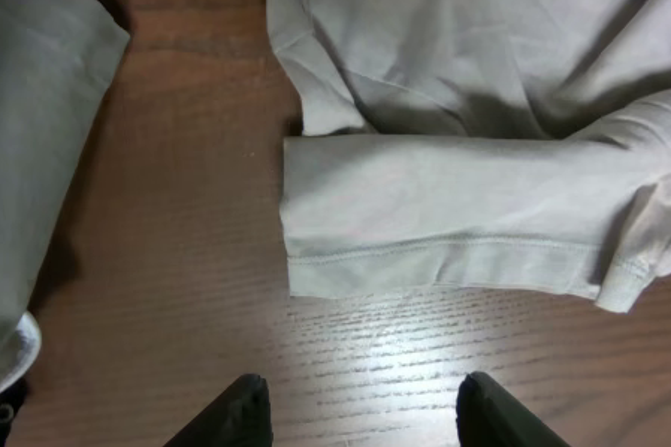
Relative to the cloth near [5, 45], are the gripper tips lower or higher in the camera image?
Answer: The gripper tips are lower in the camera image.
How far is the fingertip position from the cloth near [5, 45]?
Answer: That's about 154 millimetres.
